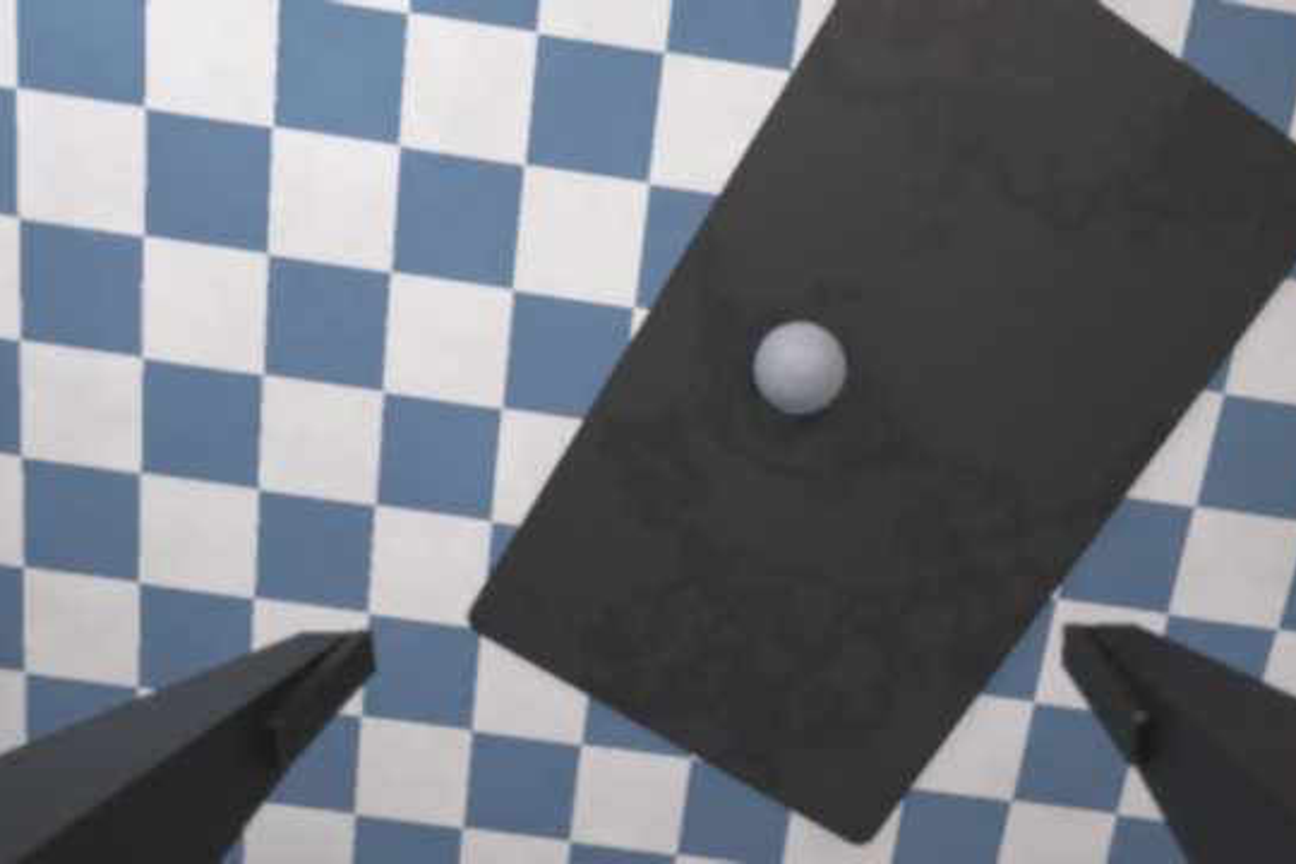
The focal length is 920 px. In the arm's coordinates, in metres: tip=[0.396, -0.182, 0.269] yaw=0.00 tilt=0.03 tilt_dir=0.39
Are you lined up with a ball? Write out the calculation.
Ball: at (800, 368)
Where the gripper would land: (735, 355)
Offset right in the image: about 0.030 m
Offset up in the image: about -0.001 m
Image right, in the arm's axes = (cos(yaw), sin(yaw)) = (cos(0.00), sin(0.00)) = (1.000, 0.000)
Image up, in the arm's axes = (-sin(yaw), cos(yaw)) = (0.000, 1.000)
Move = offset right * image right + offset up * image up = 0.030 * (1.000, 0.000) + (-0.001) * (0.000, 1.000) = (0.030, -0.001) m
New position = tip + move = (0.396, -0.182) + (0.030, -0.001) = (0.426, -0.183) m
Length of the move = sqrt(0.030^2 + (-0.001)^2) = 0.030 m
Lined up (within 0.02 m)? 0.030 >= 0.02, so no
